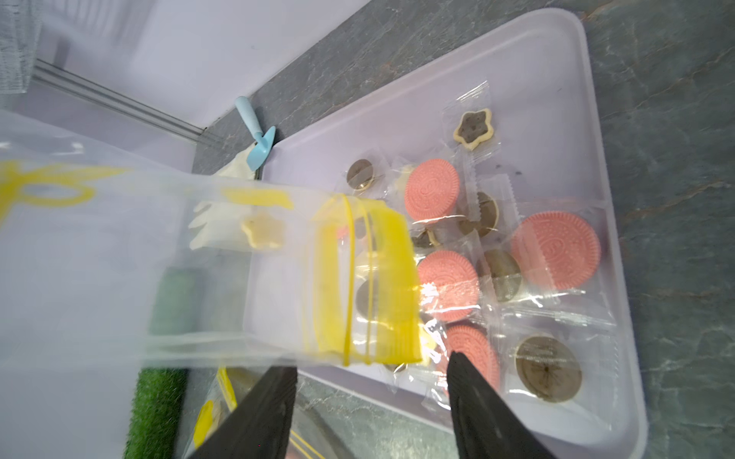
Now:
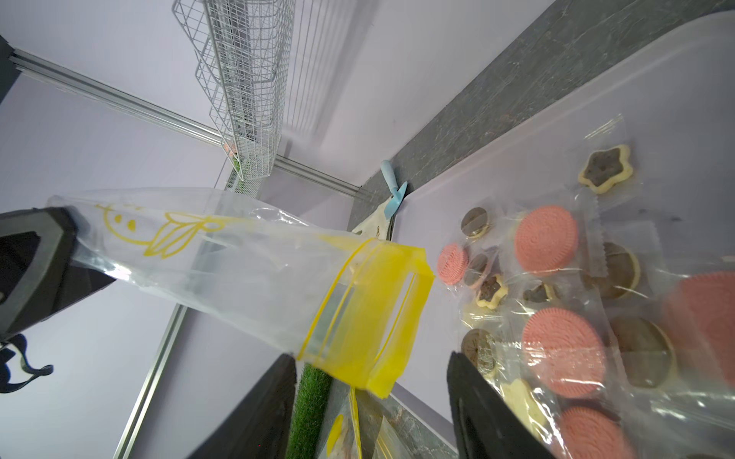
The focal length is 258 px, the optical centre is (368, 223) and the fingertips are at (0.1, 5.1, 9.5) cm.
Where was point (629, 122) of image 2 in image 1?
[492, 89]
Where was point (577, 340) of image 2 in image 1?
[460, 275]
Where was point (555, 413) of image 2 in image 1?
[444, 337]
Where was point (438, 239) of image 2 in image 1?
[320, 193]
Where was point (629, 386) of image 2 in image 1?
[495, 302]
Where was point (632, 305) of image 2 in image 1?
[494, 242]
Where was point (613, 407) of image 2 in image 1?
[481, 320]
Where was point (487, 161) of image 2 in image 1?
[368, 112]
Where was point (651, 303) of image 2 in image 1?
[506, 239]
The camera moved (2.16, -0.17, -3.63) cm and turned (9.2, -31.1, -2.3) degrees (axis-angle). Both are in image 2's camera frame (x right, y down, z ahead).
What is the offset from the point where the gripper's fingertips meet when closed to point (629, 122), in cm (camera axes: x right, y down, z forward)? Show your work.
Match in image 1: (492, 89)
Lens distortion: small
With the camera's turn undone = (492, 89) rotated by (-9.2, 31.1, 2.3) degrees = (740, 87)
Disparity in x = 740 - 629 = 111 px
Pixels from centre = 740 - 368 = 372 px
Depth = (focal length * move right - pixels from centre * move ahead) / disparity = (258 * 2.16 - 372 * (-3.63)) / 111 = (557.28 - (-1350.36)) / 111 = 1907.64 / 111 = 17.2 cm
Right of the camera ≈ 17.5 cm
Down from the camera ≈ -6.3 cm
From the fingertips = (right, down, depth) - fingertips = (17.5, -6.3, 17.2) - (0.1, 5.1, 9.5) = (17.4, -11.4, 7.7) cm
Would closing now pinch that exact spot? no
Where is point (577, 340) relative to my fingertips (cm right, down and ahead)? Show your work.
Match in image 1: (460, 275)
Lens distortion: small
With the camera's turn undone = (460, 275) rotated by (-9.2, 31.1, 2.3) degrees = (695, 370)
Disparity in x = 695 - 577 = 118 px
Pixels from centre = 695 - 368 = 327 px
Depth = (focal length * move right - pixels from centre * move ahead) / disparity = (258 * 2.16 - 327 * (-3.63)) / 118 = (557.28 - (-1187.01)) / 118 = 1744.29 / 118 = 14.8 cm
Right of the camera ≈ 12.0 cm
Down from the camera ≈ 6.4 cm
From the fingertips = (right, down, depth) - fingertips = (12.0, 6.4, 14.8) - (0.1, 5.1, 9.5) = (11.9, 1.3, 5.3) cm
Would closing now pinch that exact spot? no
